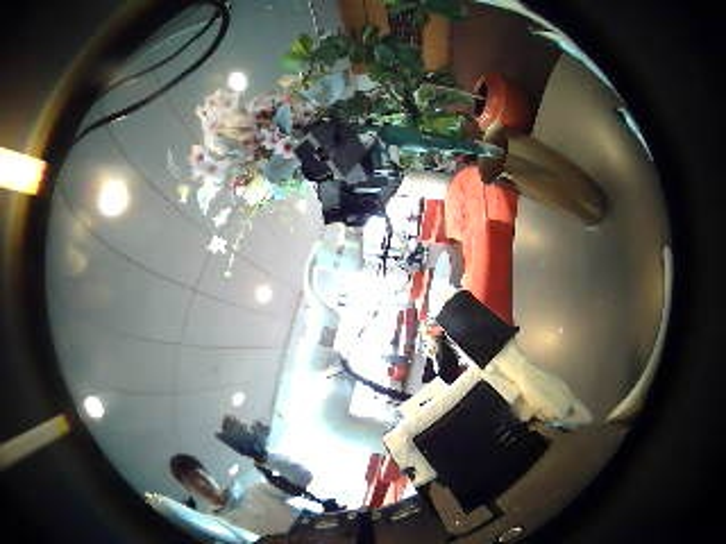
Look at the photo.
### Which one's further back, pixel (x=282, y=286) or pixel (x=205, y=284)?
Of pixel (x=282, y=286) and pixel (x=205, y=284), the one farther from the camera is pixel (x=282, y=286).

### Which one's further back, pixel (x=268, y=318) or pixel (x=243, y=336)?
Of pixel (x=268, y=318) and pixel (x=243, y=336), the one farther from the camera is pixel (x=268, y=318).

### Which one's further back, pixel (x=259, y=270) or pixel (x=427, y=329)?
Of pixel (x=259, y=270) and pixel (x=427, y=329), the one farther from the camera is pixel (x=259, y=270).

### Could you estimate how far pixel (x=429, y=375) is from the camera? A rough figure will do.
In camera coordinates, pixel (x=429, y=375) has a depth of 1.1 m.

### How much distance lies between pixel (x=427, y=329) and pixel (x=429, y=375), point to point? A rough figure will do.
Between pixel (x=427, y=329) and pixel (x=429, y=375), the distance is 0.3 m.

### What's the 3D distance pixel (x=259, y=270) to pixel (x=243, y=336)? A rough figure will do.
distance from pixel (x=259, y=270) to pixel (x=243, y=336) is roughly 0.9 m

